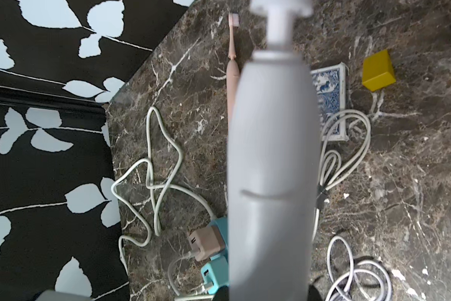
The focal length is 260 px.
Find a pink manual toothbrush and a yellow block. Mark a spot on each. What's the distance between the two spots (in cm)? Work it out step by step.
Pink manual toothbrush: at (232, 69), depth ≈ 44.6 cm
Yellow block: at (377, 71), depth ≈ 29.1 cm
Offset in the image plane ≈ 18.9 cm
Depth offset = 44.6 − 29.1 = 15.5 cm
Straight-line distance = √(offset in the image plane² + depth offset²) = √(18.9² + 15.5²) = 24.4 cm
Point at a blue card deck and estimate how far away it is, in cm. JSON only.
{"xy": [329, 97], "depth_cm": 33.5}
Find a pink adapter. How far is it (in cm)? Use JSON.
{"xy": [206, 240], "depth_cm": 40.5}
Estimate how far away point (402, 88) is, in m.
0.301
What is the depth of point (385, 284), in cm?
30.5
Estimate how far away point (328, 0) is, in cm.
36.1
